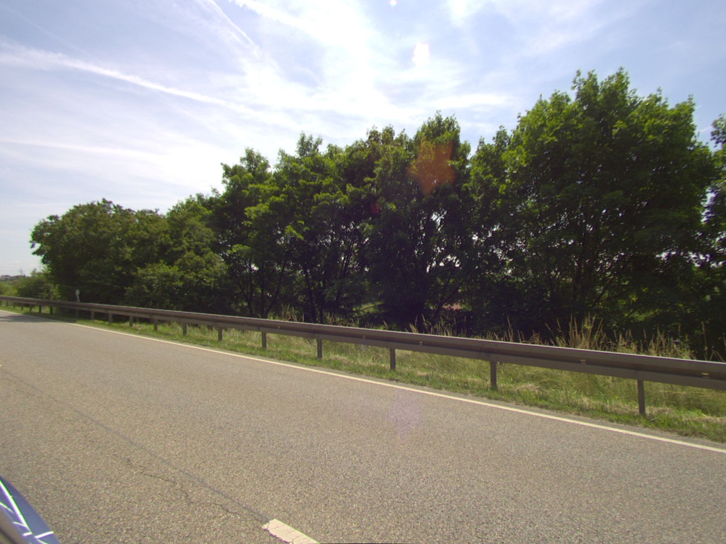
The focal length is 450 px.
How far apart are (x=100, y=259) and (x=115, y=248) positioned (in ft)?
4.78

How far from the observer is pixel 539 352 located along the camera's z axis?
56.4 feet

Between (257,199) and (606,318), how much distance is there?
19.0m

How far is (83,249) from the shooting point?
21.1 meters

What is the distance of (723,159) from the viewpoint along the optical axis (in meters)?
12.1

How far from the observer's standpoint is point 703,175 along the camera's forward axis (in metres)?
13.4

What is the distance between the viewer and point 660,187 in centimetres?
1407

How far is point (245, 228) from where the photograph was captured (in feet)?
92.2

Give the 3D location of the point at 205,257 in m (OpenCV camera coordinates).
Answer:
(-7.81, -0.68, 22.56)

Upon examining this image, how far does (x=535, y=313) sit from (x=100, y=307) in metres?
16.7

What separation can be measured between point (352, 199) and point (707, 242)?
12.9 metres

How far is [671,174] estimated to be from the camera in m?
13.0

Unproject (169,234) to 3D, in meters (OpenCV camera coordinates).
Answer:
(-9.56, -1.80, 22.48)

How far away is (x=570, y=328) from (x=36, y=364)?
51.7 feet

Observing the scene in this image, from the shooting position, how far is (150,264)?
21.5m

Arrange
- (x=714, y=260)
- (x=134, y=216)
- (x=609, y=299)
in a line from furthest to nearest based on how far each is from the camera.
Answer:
(x=134, y=216)
(x=609, y=299)
(x=714, y=260)

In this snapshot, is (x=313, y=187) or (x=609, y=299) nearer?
(x=609, y=299)

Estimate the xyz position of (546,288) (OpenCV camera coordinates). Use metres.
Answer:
(6.72, 0.59, 16.54)

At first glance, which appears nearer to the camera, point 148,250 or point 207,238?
point 148,250

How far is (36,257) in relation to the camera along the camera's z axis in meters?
22.4

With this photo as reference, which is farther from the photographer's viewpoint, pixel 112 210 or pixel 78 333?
pixel 112 210

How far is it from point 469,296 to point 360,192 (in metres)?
6.85

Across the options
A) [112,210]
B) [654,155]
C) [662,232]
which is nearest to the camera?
[662,232]
